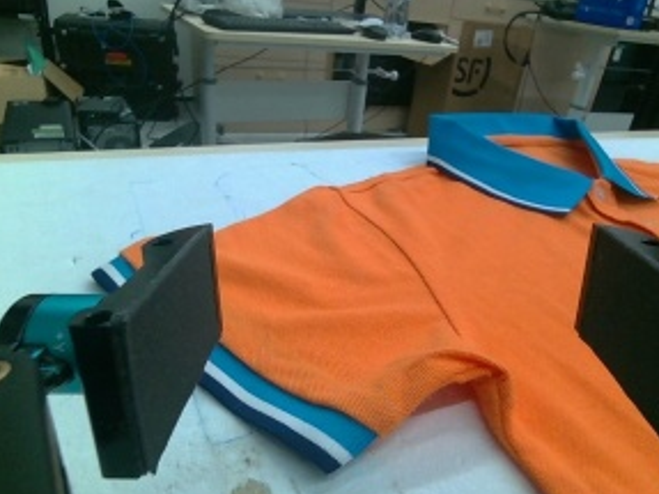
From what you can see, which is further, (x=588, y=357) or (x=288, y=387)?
(x=588, y=357)

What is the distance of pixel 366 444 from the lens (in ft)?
0.487

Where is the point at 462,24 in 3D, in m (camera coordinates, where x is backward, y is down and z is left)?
(-2.391, -1.084, -0.649)

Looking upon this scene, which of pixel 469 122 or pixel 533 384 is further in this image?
pixel 469 122

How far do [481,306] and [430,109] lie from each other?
8.609 ft

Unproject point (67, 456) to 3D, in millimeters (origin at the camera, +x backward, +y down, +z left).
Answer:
(-148, 61, 76)

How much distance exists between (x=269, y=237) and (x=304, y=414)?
12.7cm

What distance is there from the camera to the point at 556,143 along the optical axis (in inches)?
17.06

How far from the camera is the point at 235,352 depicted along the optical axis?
0.188 meters

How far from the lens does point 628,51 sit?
8.579 feet

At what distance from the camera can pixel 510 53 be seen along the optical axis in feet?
8.425

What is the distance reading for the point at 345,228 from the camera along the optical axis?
0.284 metres

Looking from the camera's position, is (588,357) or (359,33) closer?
(588,357)

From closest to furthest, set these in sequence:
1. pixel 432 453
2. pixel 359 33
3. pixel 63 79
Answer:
pixel 432 453, pixel 359 33, pixel 63 79

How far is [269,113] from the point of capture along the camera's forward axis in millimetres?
1898

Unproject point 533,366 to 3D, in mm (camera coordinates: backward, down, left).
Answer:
(-198, 49, -83)

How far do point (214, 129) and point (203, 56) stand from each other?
0.242 meters

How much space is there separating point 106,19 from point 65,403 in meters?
2.353

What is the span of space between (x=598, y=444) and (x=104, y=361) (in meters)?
0.164

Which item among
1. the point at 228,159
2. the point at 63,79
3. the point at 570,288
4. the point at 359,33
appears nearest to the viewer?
the point at 570,288

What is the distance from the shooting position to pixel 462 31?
2.415 m

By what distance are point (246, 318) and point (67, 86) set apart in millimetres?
2144

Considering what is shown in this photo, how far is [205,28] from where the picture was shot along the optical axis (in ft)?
4.284
